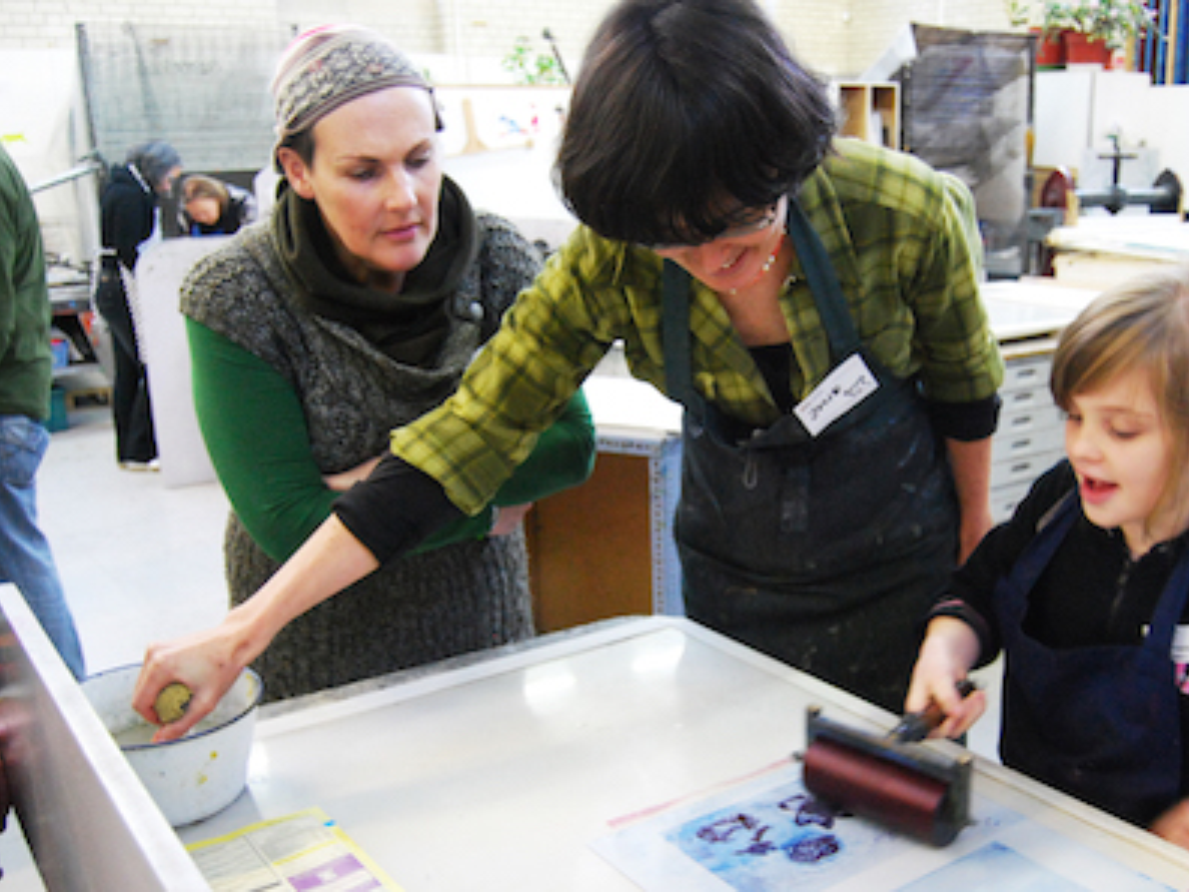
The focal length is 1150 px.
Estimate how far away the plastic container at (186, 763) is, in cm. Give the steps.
Opposite edges: (81, 687), (262, 687)
True size ≈ 15.8 cm
Size in the image = 262 - 81 = 181 px
Depth = focal length · true size / size in the image = 1150 · 15.8 / 181 = 100.4 cm
